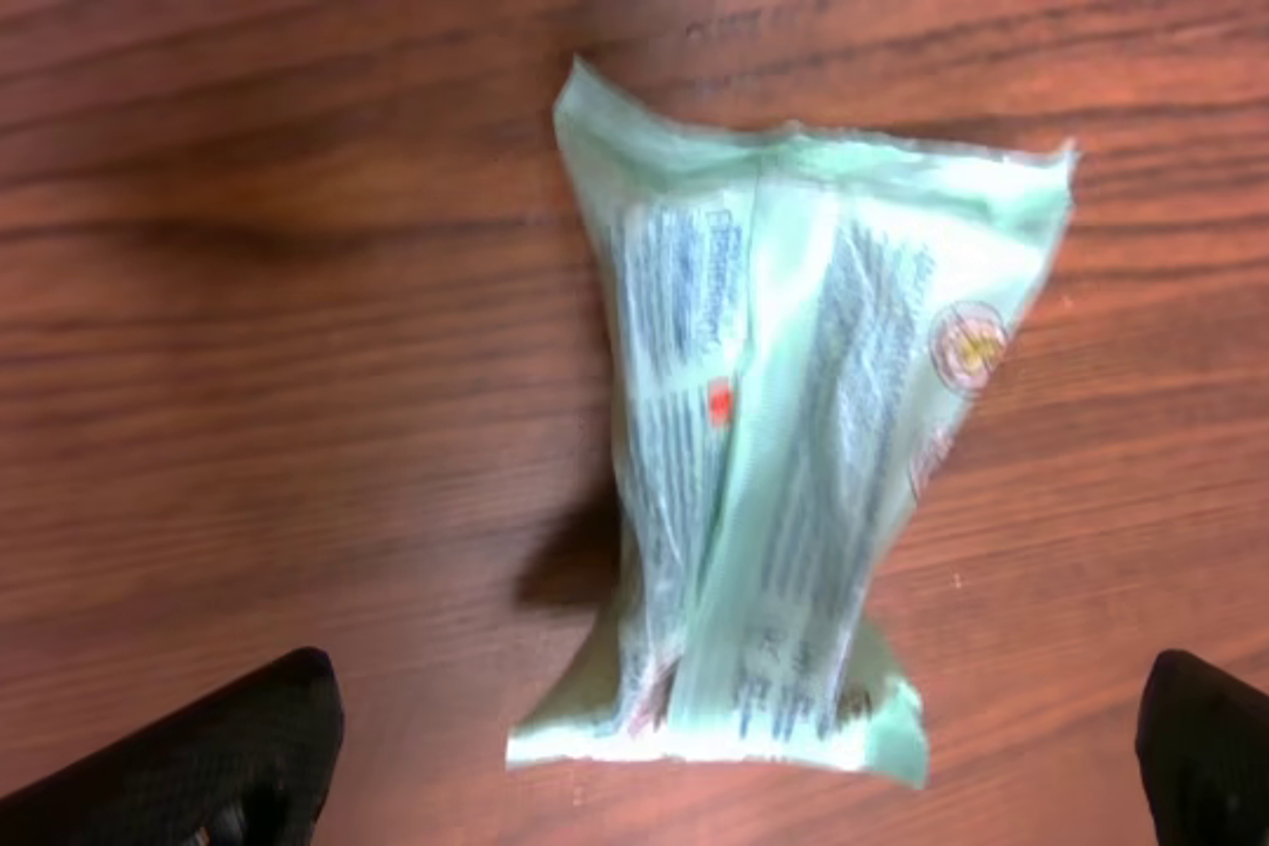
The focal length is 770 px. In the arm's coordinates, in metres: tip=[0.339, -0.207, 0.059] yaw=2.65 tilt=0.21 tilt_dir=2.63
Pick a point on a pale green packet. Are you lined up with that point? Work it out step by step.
Pale green packet: at (795, 400)
Spot straight below the gripper: (683, 561)
Offset right in the picture ≈ 0.019 m
Offset up in the picture ≈ 0.025 m
Picture right, in the arm's axes = (cos(yaw), sin(yaw)) = (cos(2.65), sin(2.65)) = (-0.882, 0.472)
Picture up, in the arm's axes = (-sin(yaw), cos(yaw)) = (-0.472, -0.882)
Move = offset right * picture right + offset up * picture up = 0.019 * (-0.882, 0.472) + 0.025 * (-0.472, -0.882) = (-0.029, -0.013) m
Goal = tip + move = (0.339, -0.207) + (-0.029, -0.013) = (0.310, -0.220) m
Length of the move = sqrt((-0.029)^2 + (-0.013)^2) = 0.032 m
Lined up (within 0.02 m)? 0.032 >= 0.02, so no
